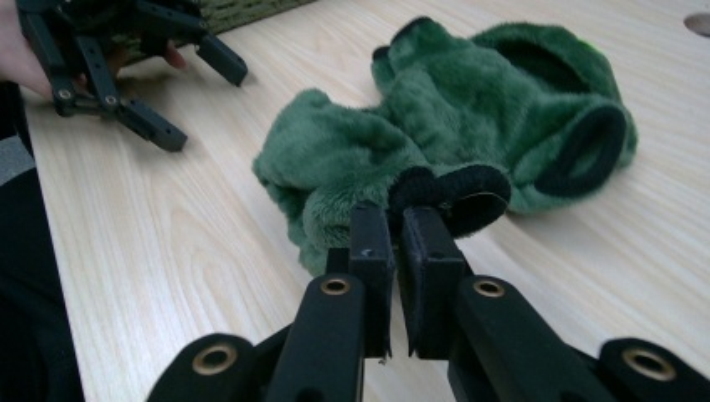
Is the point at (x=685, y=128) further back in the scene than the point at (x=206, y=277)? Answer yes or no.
yes

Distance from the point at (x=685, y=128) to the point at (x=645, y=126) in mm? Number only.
24

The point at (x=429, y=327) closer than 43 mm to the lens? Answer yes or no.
no

